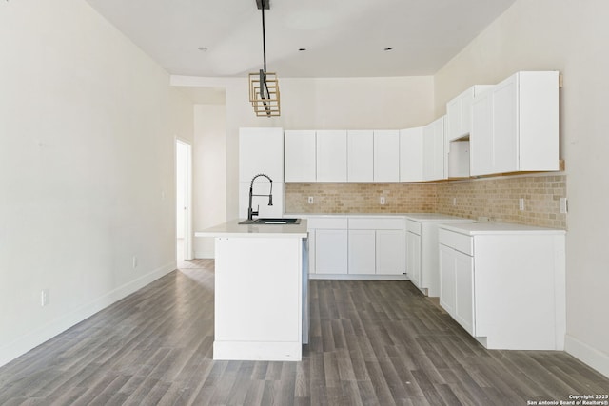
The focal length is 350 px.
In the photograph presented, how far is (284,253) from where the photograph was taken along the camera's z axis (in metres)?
2.58

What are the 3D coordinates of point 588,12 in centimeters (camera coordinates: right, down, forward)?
(196, -131, 244)

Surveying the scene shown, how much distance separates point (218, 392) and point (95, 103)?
10.1ft

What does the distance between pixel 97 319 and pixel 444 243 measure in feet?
11.1

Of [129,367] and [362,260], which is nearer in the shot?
[129,367]

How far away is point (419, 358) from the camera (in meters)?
2.56

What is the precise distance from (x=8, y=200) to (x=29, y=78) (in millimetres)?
960

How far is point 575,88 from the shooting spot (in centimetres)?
257

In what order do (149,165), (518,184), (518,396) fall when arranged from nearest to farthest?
1. (518,396)
2. (518,184)
3. (149,165)

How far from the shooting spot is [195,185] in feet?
21.9

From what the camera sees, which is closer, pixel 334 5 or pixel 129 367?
pixel 129 367

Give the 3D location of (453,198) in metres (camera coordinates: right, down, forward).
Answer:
(2.03, -0.06, 4.82)

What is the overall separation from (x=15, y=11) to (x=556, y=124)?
13.5ft

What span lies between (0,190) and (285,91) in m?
3.96

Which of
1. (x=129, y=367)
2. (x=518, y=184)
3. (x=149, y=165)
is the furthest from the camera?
(x=149, y=165)

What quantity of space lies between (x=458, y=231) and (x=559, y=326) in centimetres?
99

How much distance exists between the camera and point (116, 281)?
3.96m

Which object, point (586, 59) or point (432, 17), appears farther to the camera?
point (432, 17)

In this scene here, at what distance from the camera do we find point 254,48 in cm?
444

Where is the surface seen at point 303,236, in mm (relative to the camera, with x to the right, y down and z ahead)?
(-10, 232, 2467)

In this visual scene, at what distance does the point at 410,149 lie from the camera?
16.7 ft

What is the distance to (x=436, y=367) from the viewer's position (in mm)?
2430

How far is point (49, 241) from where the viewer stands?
2.95m
